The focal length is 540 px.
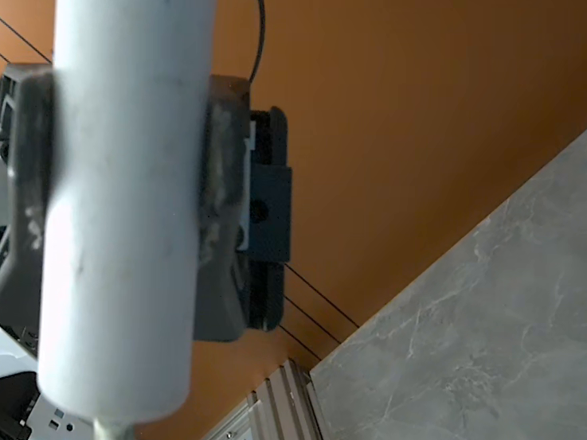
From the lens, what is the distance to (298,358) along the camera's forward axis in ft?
2.833

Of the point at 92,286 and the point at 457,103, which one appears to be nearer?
the point at 92,286

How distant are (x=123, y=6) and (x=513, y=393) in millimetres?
592

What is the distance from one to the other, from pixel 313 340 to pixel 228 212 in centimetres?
79.3

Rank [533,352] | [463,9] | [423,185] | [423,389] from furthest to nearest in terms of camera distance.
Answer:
[423,185] > [463,9] > [423,389] > [533,352]

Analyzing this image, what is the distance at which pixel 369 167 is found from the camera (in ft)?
2.507

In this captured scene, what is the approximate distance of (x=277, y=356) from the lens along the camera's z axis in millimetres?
857

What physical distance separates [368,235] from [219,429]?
367 mm

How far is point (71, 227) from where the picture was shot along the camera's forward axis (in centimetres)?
7.0

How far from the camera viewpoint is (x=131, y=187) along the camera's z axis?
0.230 feet

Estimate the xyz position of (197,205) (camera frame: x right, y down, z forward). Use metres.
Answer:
(-0.014, -0.002, 0.079)

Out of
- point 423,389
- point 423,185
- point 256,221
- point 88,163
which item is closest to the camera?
point 88,163

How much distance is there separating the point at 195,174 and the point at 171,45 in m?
0.018

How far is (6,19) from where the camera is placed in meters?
0.584

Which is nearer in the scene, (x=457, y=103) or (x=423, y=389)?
(x=423, y=389)

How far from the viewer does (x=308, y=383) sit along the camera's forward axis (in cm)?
81.9

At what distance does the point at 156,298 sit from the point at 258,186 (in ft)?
0.298

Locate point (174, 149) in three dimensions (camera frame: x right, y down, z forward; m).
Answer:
(-0.016, -0.009, 0.072)

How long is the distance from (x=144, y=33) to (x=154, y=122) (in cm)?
1.1

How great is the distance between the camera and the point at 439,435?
0.615 meters

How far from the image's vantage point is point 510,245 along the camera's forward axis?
0.702 m

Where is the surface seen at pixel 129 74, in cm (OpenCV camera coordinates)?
(-2.1, -1.8, 6.7)
